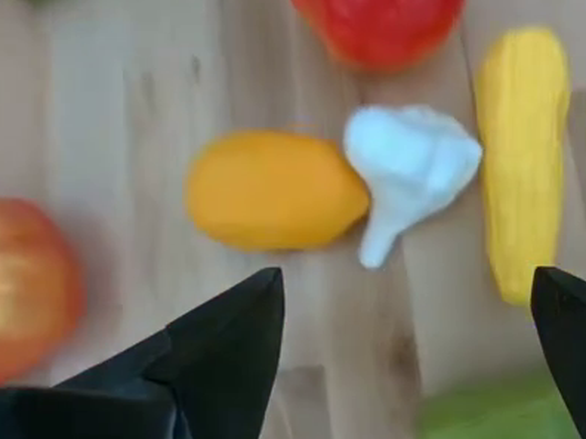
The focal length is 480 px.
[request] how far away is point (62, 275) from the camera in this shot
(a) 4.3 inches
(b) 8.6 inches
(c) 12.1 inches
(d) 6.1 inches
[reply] b
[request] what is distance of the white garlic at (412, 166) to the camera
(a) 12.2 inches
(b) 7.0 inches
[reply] b
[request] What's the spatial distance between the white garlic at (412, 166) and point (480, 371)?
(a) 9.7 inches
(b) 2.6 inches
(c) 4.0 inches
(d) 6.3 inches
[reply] c
